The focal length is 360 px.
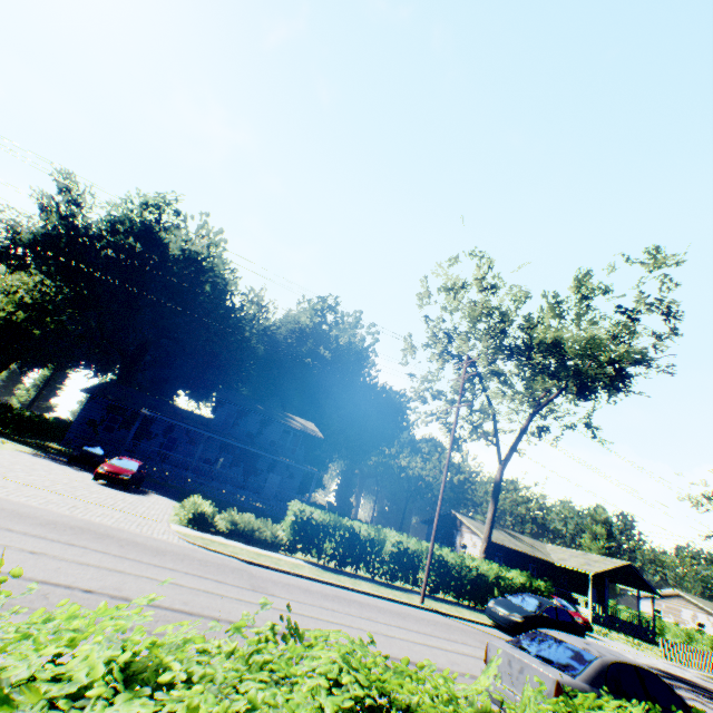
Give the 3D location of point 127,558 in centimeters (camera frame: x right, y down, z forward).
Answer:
(-552, 487, 859)

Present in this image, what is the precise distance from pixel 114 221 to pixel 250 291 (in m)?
23.6

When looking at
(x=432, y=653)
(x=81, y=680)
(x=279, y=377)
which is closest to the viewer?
(x=81, y=680)

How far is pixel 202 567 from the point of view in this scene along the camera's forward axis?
991 cm

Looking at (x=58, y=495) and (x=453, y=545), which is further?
(x=453, y=545)

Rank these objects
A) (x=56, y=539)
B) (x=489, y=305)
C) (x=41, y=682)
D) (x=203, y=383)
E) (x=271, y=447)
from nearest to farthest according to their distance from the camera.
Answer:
(x=41, y=682) < (x=56, y=539) < (x=489, y=305) < (x=271, y=447) < (x=203, y=383)

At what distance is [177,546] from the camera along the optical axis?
11.4m

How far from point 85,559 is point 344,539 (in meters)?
12.0

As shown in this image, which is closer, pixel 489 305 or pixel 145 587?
pixel 145 587

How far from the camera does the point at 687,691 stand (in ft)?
50.4

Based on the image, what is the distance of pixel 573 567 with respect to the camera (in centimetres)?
3822

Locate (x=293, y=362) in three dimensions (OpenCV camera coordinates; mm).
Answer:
(-10732, 1045, 60781)

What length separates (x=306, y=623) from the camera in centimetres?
822

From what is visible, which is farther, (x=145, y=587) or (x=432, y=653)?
(x=432, y=653)

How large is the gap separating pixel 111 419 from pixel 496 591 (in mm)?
32441

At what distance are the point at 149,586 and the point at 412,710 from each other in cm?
757

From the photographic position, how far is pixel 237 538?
15.6 meters

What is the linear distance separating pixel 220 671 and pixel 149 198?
58.6m

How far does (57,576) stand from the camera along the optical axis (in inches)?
251

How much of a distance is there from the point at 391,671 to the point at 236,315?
44.5 m

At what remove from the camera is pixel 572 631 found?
16.0m

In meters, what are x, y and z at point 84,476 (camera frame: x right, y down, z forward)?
(-16.01, 7.04, 20.95)

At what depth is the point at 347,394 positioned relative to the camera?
6209cm
